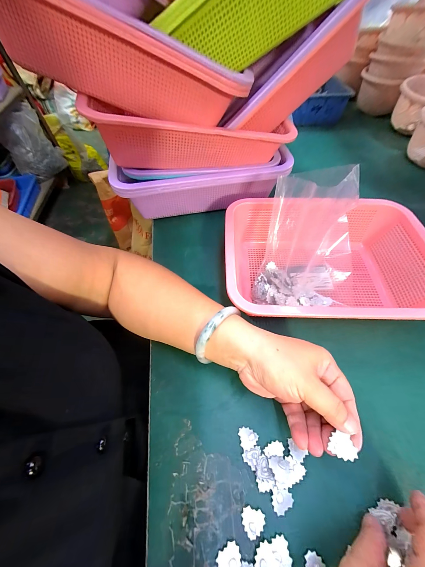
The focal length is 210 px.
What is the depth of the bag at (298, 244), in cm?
29.9
